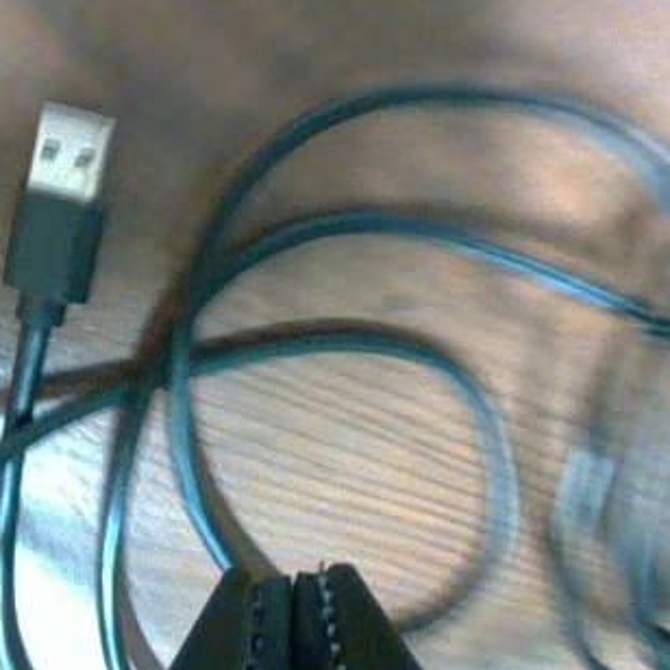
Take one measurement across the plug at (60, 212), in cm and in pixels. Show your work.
True span: about 3.3 cm
Endpoints: (39, 306), (84, 111)
Span in pixels = sqrt((84 - 39)^2 + (306 - 111)^2) = 200 px
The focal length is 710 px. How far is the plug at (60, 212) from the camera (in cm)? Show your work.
Depth = focal length * true span / span in pixels = 710 * 3.3 / 200 = 11.7 cm
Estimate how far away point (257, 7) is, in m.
0.122
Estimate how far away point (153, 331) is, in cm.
13.1
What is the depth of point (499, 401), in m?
0.169
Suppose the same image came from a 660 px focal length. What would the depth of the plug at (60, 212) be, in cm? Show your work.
Depth = focal length * true span / span in pixels = 660 * 3.3 / 200 = 10.9 cm
